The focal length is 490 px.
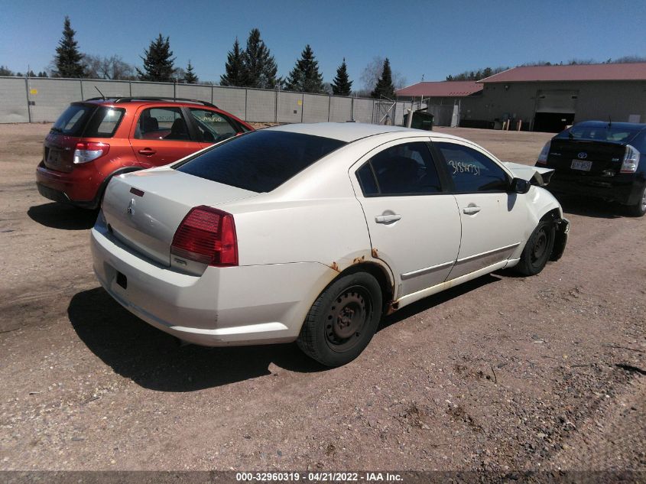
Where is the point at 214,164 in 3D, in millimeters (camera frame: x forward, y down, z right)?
(3682, -579, -814)

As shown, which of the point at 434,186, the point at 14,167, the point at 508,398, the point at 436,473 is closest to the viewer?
the point at 436,473

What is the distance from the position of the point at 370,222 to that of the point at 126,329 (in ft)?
6.62

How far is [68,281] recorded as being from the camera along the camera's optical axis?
4566 millimetres

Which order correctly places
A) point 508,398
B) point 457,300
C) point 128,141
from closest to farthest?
point 508,398 < point 457,300 < point 128,141

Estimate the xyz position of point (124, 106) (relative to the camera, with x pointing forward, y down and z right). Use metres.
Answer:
(6.24, -1.72, -2.52)

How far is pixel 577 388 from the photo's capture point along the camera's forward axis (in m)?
3.30

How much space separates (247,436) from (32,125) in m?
26.8

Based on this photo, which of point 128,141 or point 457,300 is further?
point 128,141

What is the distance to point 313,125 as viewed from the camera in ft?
13.8

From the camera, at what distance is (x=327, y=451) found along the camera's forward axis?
261 centimetres

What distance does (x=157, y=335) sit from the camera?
3.69 metres

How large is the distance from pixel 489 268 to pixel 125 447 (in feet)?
11.4

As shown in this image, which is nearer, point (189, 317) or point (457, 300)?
point (189, 317)

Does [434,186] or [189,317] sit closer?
[189,317]

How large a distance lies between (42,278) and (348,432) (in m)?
3.41

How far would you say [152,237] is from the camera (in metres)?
2.99

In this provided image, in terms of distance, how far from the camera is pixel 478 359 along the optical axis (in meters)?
3.63

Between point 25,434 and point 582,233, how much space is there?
24.9 ft

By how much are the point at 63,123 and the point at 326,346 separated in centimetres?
507

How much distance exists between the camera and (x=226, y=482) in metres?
2.36

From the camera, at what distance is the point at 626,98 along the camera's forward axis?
46000 mm

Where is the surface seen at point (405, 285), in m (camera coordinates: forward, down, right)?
(3.70, 0.33, 0.62)
